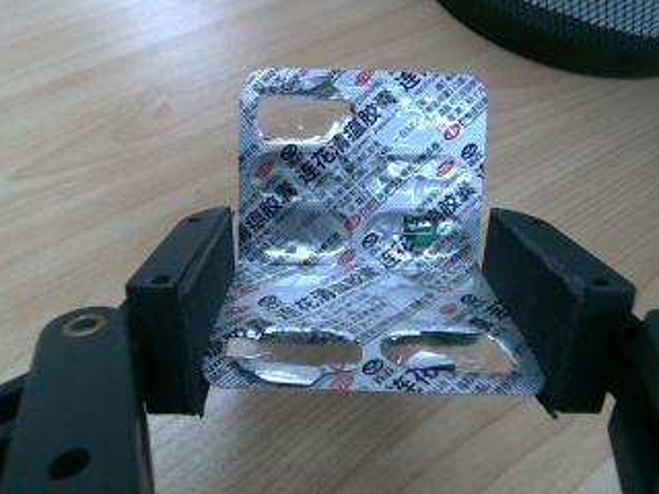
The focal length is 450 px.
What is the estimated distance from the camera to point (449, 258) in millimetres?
128

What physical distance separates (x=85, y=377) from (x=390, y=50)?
0.202 metres

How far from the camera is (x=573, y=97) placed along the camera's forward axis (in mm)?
209

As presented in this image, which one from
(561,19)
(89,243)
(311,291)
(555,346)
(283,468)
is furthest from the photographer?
(561,19)

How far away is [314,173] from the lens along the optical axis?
4.95 inches

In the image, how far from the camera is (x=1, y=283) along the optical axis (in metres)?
0.152

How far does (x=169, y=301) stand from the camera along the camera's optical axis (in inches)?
2.93

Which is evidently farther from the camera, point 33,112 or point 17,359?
point 33,112

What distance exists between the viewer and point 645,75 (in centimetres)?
21.6

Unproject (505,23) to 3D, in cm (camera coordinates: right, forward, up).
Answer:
(8.5, 21.5, 10.8)

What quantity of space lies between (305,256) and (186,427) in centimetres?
6.3

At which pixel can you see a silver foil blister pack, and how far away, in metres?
(363, 229), 0.128 metres

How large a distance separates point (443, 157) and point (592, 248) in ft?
0.288

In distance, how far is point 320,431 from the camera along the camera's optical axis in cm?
13.6

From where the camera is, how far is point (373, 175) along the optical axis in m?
0.126

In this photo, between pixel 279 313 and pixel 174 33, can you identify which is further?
pixel 174 33

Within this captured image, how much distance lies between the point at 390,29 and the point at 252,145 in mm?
136

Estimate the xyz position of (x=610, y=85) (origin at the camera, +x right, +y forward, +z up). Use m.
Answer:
(0.136, 0.214, 0.078)
